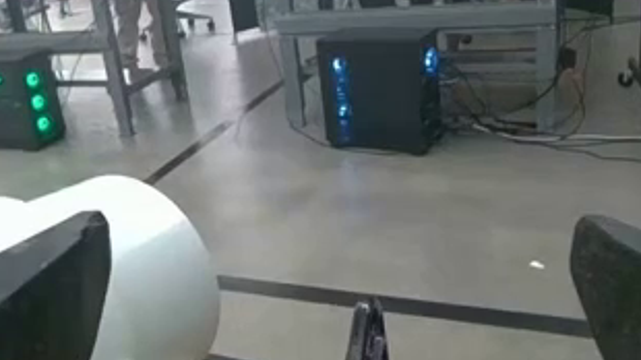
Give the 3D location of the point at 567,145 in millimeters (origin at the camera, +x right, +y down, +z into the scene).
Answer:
(984, -139, 2711)

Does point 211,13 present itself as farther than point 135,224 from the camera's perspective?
Yes

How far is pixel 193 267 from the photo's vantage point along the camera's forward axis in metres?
0.24

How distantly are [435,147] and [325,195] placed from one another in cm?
58.3

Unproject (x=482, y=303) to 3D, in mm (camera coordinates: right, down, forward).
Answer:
(434, 328, 1838)

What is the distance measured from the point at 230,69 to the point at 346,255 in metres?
2.29

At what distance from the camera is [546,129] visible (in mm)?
2881

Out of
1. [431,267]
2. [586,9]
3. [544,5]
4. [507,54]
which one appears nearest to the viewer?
[431,267]

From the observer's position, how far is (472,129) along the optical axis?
2.96 m

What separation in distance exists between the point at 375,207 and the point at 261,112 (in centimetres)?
122.4

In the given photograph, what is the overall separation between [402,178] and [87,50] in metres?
1.67

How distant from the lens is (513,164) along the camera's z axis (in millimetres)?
2599

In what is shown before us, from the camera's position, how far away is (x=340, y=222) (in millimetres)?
2314

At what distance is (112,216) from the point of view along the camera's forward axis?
0.23m

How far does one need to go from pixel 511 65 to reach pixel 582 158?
618 millimetres

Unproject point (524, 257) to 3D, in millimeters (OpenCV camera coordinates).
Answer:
(600, 226, 2020)

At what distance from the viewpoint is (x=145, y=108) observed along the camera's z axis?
3.60m

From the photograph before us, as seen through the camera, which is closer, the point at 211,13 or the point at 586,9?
the point at 586,9

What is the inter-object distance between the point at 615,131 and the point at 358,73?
1.08 m

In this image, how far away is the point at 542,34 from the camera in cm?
273.3

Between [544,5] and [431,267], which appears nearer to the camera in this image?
[431,267]

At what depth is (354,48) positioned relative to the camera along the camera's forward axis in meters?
2.65

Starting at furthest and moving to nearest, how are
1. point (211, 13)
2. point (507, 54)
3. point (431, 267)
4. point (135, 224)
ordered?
point (211, 13), point (507, 54), point (431, 267), point (135, 224)
